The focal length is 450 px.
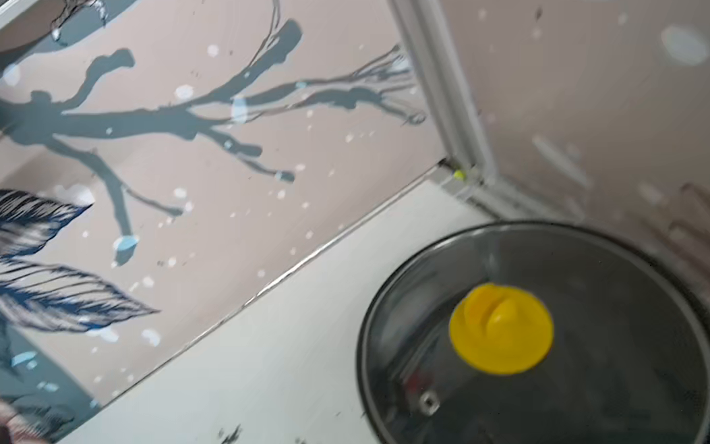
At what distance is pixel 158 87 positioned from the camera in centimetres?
44.3

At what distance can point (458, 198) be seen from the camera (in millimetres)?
570

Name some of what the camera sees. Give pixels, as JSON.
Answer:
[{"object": "glass lid", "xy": [609, 345]}]

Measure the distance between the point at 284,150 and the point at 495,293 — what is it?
0.326 meters

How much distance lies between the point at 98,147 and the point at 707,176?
49.6 cm

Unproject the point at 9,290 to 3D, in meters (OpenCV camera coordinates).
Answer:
(-0.403, 0.078, 0.460)

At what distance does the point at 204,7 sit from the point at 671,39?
36.3cm

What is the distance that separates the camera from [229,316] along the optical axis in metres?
0.598

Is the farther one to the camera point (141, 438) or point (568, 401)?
point (141, 438)

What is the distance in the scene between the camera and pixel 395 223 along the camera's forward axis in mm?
572

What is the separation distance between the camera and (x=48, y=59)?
1.253ft

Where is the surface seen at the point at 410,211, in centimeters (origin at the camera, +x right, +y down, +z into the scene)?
(5.9, -1.4, 57.6)

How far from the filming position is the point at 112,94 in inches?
16.73

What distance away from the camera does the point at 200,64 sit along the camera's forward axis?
453 mm

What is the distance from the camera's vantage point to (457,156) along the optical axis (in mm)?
609

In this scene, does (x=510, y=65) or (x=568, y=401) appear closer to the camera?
(x=568, y=401)

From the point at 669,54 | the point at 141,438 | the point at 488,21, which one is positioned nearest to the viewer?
the point at 669,54

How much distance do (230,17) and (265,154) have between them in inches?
5.98
